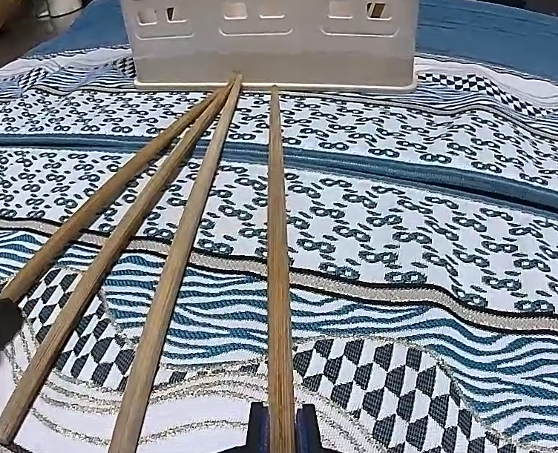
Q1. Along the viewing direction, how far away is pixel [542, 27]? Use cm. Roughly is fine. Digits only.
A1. 37

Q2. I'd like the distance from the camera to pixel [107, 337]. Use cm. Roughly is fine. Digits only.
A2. 15

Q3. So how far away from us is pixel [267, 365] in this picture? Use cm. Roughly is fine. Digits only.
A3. 14

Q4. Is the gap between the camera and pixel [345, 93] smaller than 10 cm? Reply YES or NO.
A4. NO

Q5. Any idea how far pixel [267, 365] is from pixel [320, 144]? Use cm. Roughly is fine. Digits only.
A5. 12

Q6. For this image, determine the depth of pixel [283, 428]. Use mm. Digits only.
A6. 118

